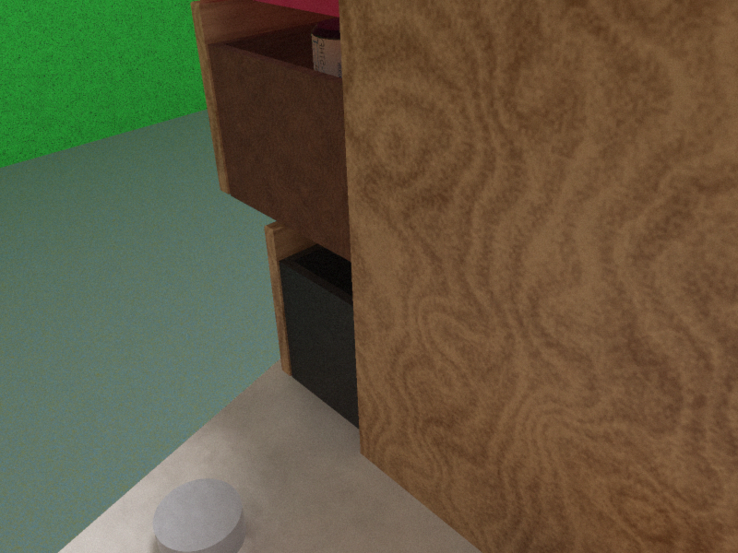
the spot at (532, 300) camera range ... 318 millimetres
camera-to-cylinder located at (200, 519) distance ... 438 millimetres
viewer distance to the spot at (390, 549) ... 442 millimetres
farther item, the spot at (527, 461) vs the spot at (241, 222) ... the spot at (241, 222)
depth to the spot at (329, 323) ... 498 millimetres
